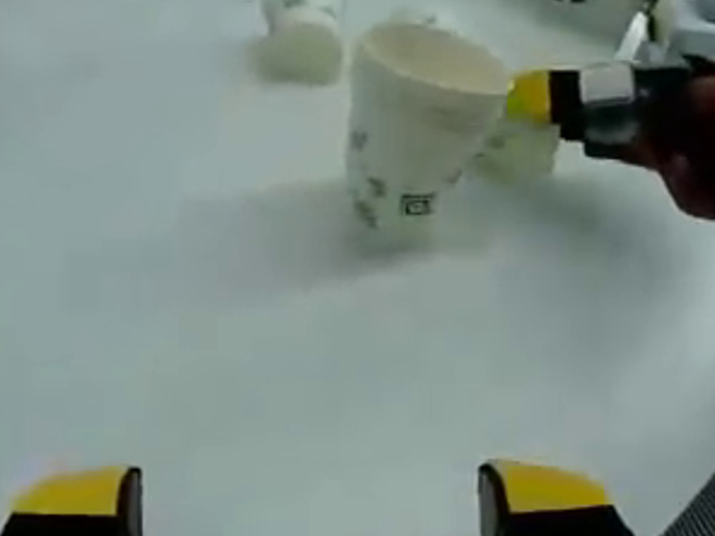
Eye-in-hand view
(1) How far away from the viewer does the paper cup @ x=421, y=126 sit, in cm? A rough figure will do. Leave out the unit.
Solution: 21
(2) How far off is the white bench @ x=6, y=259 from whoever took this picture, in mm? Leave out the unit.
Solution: 213
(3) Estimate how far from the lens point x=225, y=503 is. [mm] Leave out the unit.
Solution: 170
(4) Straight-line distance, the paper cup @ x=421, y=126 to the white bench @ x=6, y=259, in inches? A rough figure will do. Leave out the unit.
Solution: 8
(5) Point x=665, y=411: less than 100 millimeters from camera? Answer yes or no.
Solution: no
